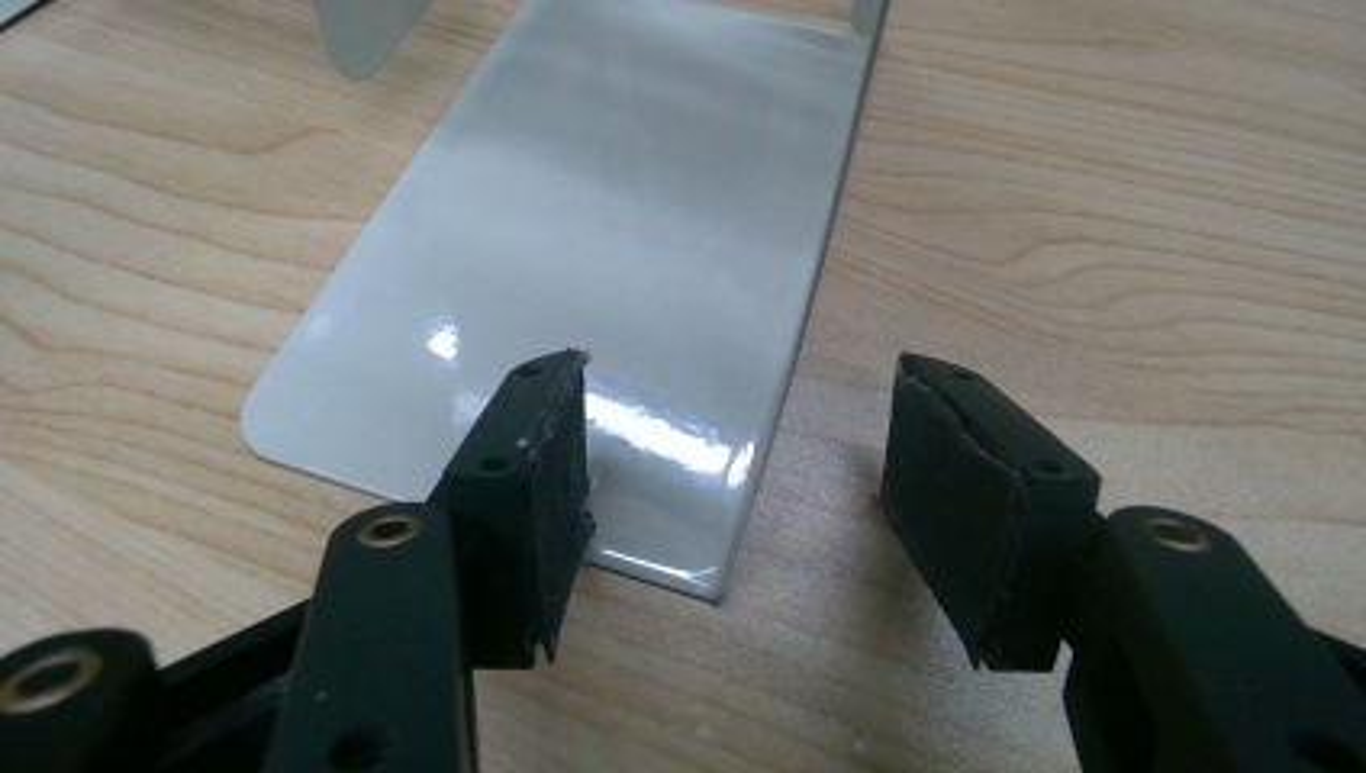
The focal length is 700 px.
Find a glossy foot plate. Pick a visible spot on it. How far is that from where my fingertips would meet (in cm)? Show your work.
Where the fingertips would meet: at (737, 426), depth ≈ 11.2 cm
Glossy foot plate: at (604, 217), depth ≈ 13.7 cm
Ahead = object depth - fingertip depth = 13.7 - 11.2 = 2.5 cm
Right of the fingertips ≈ -2.4 cm
Down from the fingertips ≈ -3.9 cm
Straight-line distance = √(ahead² + right² + down²) = √(2.5² + (-2.4)² + (-3.9)²) = 5.2 cm
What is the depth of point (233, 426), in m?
0.117
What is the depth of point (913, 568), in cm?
10.4
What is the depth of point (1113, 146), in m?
0.147
